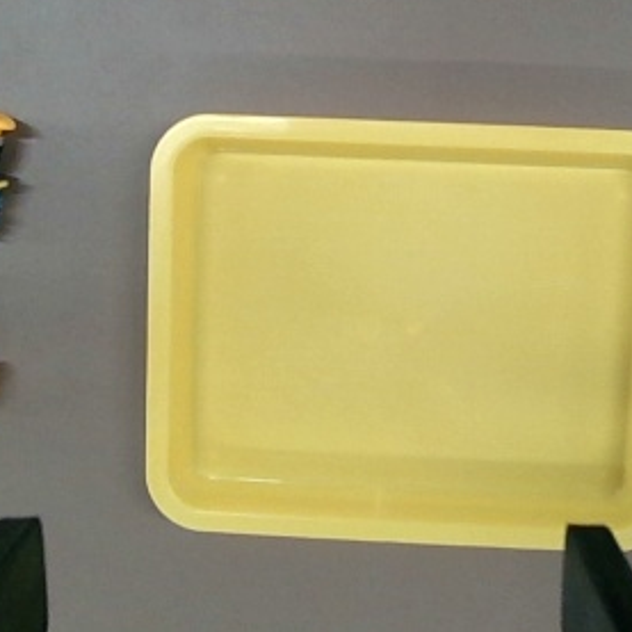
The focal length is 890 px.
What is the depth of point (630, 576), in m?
0.129
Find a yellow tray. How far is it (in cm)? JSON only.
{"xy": [414, 142], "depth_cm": 53.9}
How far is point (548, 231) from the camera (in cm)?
56.5
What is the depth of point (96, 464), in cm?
59.2
